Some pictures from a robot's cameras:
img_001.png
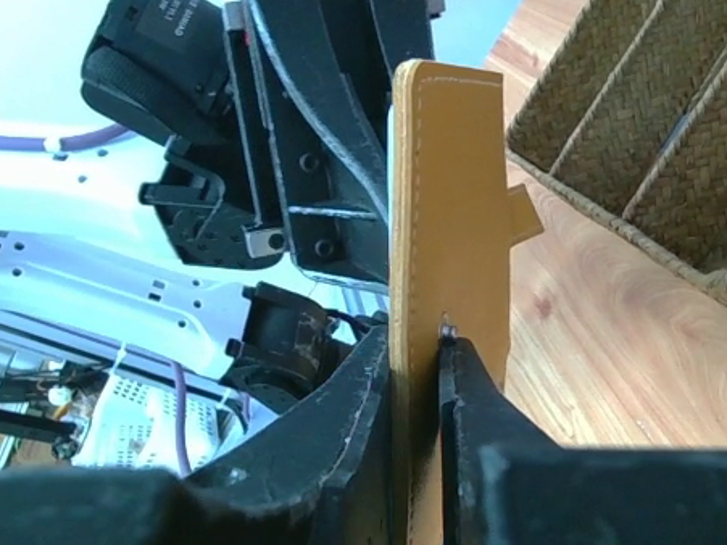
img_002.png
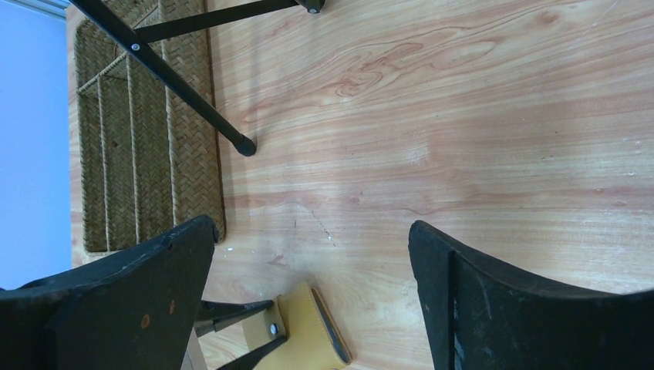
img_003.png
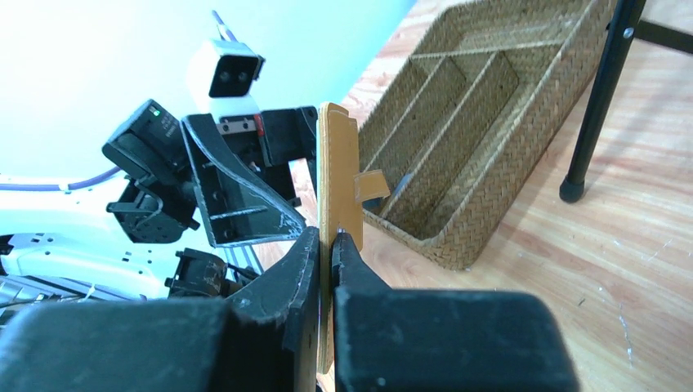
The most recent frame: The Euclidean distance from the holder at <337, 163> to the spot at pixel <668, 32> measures 0.23 m.
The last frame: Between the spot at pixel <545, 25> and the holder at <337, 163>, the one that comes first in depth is the holder at <337, 163>.
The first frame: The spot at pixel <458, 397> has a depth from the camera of 0.10 m.
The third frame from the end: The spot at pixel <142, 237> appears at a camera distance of 0.39 m.
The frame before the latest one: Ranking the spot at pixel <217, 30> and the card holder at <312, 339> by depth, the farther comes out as the spot at pixel <217, 30>.
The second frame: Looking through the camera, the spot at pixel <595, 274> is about 0.19 m away.
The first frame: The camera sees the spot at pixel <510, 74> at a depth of 0.66 m.
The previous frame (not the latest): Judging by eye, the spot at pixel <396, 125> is 0.26 m from the camera.
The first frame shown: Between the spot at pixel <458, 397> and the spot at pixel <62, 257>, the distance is 0.45 m.
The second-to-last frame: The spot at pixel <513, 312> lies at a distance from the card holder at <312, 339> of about 0.26 m.
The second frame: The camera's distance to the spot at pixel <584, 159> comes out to 0.19 m.
